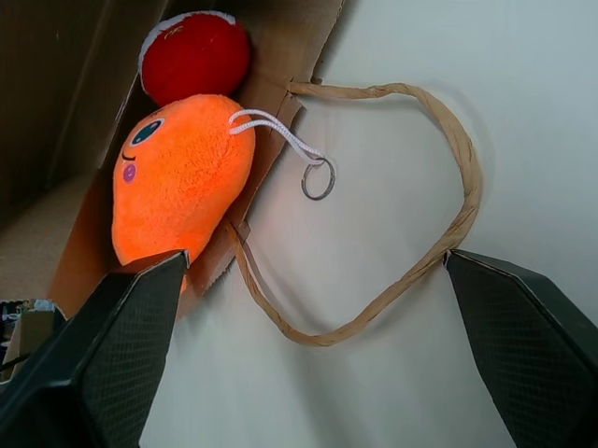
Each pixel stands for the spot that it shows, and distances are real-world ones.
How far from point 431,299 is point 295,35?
13.1cm

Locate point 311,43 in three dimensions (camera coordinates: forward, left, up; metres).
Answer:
(0.159, -0.007, 0.078)

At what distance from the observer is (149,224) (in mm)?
160

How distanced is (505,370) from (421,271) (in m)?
0.04

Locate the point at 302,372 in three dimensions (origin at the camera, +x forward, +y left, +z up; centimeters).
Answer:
(15.2, -0.3, -6.2)

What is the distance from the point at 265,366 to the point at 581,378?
0.443ft

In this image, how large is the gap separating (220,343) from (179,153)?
0.11m

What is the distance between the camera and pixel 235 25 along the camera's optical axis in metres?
0.19

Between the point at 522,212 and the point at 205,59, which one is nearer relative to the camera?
the point at 522,212

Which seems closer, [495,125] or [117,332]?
[117,332]

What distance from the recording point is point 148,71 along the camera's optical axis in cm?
18.6

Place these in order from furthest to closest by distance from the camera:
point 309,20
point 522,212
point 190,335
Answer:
point 190,335 → point 309,20 → point 522,212

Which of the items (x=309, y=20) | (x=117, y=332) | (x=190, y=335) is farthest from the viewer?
(x=190, y=335)

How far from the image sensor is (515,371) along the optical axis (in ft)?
0.23

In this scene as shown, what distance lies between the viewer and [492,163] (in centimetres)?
10.2

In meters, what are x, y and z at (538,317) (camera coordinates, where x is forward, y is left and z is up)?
(0.064, -0.043, -0.017)

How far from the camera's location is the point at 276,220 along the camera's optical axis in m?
0.18

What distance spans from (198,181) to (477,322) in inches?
4.56

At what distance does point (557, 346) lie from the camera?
6.0 cm

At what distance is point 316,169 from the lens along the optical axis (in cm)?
16.0

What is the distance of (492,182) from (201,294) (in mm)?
156

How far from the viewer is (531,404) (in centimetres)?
6.7

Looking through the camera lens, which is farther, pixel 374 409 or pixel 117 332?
pixel 374 409
